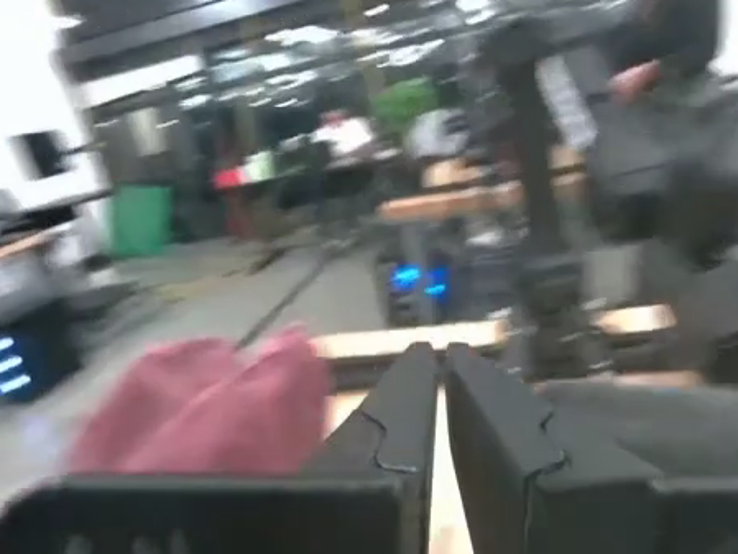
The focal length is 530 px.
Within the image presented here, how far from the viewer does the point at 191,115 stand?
194.74 inches

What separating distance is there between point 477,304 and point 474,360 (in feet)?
8.06

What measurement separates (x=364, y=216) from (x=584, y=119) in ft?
13.69

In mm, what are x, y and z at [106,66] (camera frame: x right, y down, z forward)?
(-2434, -1954, 5018)

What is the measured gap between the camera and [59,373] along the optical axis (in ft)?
10.37

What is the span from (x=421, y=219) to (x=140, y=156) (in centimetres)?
409.6

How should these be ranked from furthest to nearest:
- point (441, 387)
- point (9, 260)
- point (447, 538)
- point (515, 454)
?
point (9, 260)
point (447, 538)
point (441, 387)
point (515, 454)

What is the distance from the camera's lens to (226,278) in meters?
4.49

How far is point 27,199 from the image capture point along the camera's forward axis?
3934 mm

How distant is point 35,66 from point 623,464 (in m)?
5.56

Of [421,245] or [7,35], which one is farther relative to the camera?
[7,35]

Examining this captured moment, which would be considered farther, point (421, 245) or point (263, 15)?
point (263, 15)

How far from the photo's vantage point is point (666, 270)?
332mm

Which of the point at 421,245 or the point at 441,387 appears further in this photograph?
the point at 421,245

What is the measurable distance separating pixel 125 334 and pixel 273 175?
170.0 centimetres

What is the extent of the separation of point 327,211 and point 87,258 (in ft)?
6.71

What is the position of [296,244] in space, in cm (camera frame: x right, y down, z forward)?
(-64.2, -29.5, 483.8)

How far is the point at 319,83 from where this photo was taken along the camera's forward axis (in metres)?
4.66

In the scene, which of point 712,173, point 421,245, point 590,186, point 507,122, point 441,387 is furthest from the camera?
point 421,245

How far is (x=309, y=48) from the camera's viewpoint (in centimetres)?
460.8

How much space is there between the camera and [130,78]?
5.00 metres

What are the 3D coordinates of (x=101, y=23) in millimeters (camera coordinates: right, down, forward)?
(-2431, -2304, 4914)

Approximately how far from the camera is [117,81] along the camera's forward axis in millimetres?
5033
